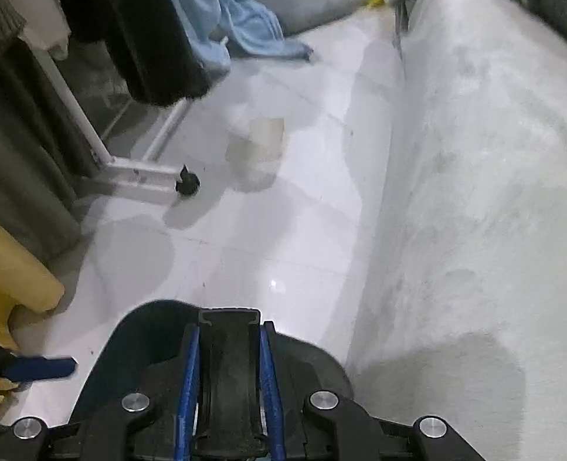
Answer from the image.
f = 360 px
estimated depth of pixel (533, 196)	16cm.
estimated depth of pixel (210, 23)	83cm.
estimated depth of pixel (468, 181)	20cm.
